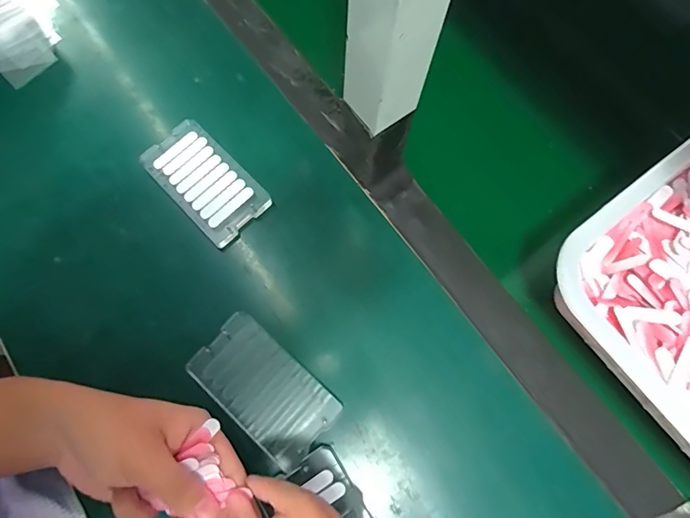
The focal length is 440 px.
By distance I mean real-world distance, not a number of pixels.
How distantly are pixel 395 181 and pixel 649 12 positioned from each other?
1.622 feet

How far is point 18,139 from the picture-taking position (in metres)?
0.435

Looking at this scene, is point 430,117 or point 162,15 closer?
point 162,15

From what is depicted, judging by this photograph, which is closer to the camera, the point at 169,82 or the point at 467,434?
the point at 467,434

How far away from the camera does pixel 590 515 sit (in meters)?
0.340

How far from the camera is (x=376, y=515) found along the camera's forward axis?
1.109 feet

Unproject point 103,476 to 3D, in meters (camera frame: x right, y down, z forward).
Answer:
(-0.154, 0.138, 0.267)

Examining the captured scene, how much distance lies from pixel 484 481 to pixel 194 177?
35.9 cm

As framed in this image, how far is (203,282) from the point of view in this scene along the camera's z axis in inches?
15.30

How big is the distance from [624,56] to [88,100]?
0.715m

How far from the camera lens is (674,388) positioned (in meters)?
0.320

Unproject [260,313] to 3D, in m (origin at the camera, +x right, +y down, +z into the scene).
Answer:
(-0.074, 0.047, 0.376)

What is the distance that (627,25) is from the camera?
0.633 meters

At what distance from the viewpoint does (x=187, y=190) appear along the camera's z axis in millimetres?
400

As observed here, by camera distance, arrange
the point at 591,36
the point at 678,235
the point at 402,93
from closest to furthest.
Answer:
the point at 402,93 < the point at 678,235 < the point at 591,36

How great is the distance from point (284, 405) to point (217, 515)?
0.095m

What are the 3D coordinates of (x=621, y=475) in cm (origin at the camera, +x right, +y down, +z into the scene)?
(21.5, 16.9, 35.4)

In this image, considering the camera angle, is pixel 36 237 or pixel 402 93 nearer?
pixel 402 93

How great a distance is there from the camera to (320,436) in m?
0.351

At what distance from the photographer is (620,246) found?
356mm

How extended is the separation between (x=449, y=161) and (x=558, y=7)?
0.253 meters

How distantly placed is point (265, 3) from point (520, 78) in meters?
0.432

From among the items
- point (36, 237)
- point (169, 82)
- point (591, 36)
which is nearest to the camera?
point (36, 237)
